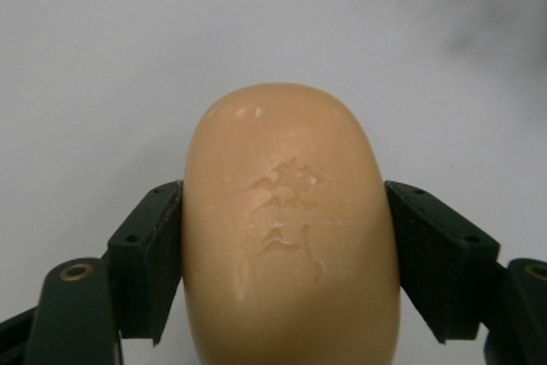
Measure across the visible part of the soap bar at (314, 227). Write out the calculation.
Actual size ≈ 5.3 cm
Endpoints: (183, 227), (391, 227)
Size in the image = 391 − 183 = 208 px
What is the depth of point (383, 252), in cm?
8.1
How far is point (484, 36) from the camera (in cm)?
20.3
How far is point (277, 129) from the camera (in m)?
0.09
